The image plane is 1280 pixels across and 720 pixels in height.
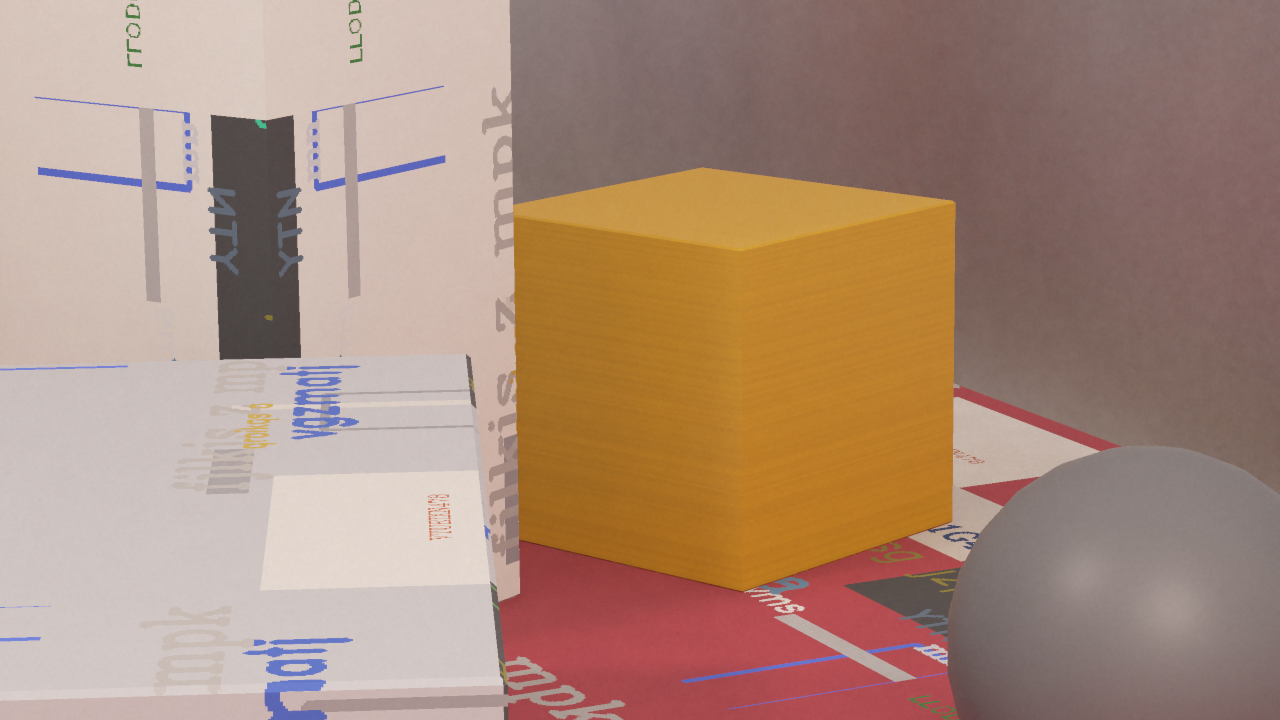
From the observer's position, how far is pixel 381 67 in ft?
1.92

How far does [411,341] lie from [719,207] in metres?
0.09

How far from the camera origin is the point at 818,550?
0.65 metres

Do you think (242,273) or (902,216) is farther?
(902,216)

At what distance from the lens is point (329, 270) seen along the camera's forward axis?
58.2 cm

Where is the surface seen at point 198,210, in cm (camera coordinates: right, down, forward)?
(-7.1, -2.4, 57.6)

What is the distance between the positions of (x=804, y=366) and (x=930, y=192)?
27.4cm

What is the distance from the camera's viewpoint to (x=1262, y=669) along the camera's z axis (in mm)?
481

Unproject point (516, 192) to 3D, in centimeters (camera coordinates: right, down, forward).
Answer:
(-4.0, -5.4, 114.4)

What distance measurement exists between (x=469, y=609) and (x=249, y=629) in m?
0.03

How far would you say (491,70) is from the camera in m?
0.61

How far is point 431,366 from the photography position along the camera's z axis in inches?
21.47

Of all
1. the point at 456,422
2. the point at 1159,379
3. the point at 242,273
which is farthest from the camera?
the point at 1159,379

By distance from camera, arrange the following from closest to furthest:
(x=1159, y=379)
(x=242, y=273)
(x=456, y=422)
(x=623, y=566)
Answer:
(x=456, y=422) → (x=242, y=273) → (x=623, y=566) → (x=1159, y=379)

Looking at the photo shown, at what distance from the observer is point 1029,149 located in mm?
864

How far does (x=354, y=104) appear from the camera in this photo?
1.909 feet

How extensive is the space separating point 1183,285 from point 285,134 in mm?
303

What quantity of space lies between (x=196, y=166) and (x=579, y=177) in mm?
528

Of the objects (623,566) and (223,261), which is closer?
(223,261)

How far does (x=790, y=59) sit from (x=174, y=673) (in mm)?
594

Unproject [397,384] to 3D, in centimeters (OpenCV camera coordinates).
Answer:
(-3.6, 0.4, 53.3)

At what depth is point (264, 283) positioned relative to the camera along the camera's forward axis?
571 mm

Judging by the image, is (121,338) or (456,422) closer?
(456,422)
